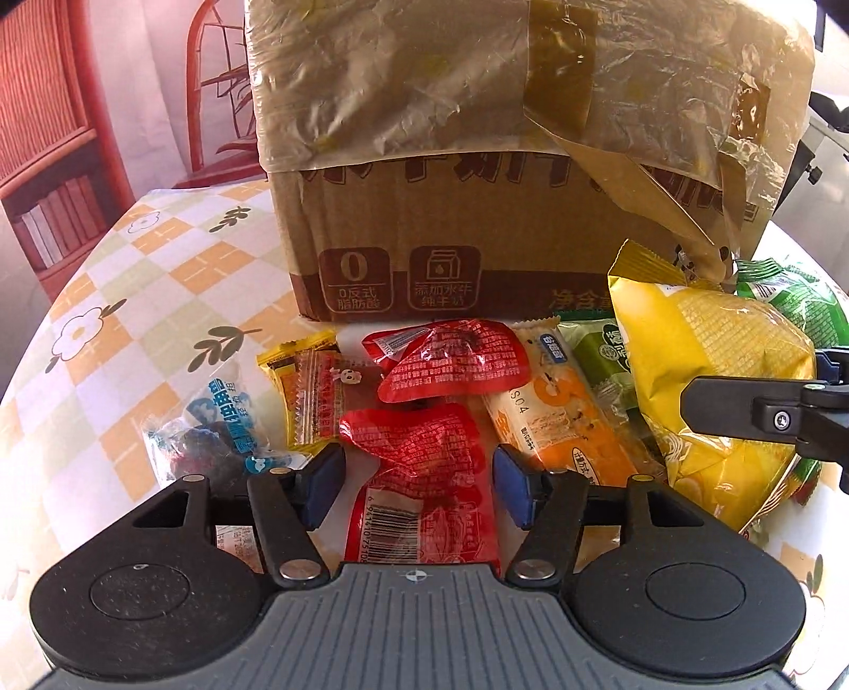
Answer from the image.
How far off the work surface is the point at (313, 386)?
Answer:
1.5 cm
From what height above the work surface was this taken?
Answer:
15.3 cm
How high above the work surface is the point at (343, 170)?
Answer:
9.2 cm
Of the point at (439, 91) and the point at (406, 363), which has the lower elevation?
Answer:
The point at (406, 363)
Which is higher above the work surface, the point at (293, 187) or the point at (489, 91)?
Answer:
The point at (489, 91)
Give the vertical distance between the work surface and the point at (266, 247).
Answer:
0.0 cm
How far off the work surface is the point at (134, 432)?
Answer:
0.0 cm
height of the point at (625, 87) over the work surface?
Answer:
13.9 cm
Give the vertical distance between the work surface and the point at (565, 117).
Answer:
12.0 cm
